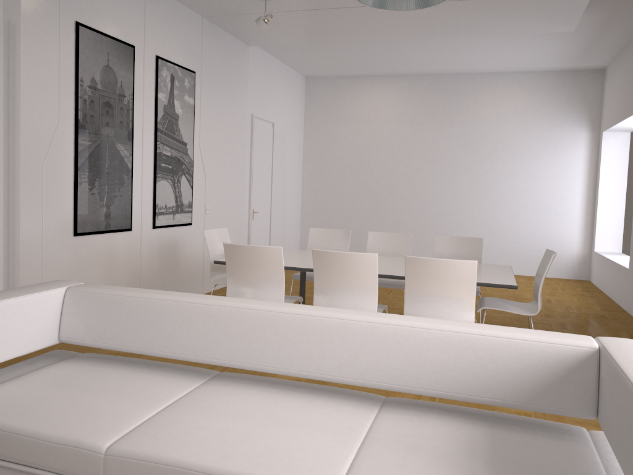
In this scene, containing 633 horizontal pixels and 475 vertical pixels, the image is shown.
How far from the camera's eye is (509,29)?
6.50 m

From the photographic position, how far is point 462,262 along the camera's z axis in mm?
3572

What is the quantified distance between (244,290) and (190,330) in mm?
1811

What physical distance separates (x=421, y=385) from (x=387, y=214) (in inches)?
325

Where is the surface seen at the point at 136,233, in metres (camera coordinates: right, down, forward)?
(-1.79, 0.07, 5.45)

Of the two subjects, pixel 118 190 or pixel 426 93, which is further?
pixel 426 93

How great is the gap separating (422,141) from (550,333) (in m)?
8.22

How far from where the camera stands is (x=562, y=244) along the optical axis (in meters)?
9.33

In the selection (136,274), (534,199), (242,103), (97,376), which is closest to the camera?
(97,376)

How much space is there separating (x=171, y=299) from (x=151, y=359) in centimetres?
207

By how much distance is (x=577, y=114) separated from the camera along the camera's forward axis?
30.0 ft

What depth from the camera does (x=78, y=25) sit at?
4.54 metres

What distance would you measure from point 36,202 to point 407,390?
3.41 meters

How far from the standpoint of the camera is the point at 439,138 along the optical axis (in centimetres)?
984

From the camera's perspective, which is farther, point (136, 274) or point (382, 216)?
point (382, 216)

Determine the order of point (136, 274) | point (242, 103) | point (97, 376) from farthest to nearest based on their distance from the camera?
point (242, 103) > point (136, 274) > point (97, 376)

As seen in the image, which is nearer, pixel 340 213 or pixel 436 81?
pixel 436 81

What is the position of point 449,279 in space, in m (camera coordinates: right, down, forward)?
(0.88, 0.35, 3.64)

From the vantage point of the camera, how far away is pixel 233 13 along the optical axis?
626 centimetres

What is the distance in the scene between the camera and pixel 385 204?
1020 centimetres

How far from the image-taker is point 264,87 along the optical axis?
28.6 feet

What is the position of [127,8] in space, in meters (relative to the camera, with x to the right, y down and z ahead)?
(-1.77, -2.04, 5.13)

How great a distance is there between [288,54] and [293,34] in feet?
5.92
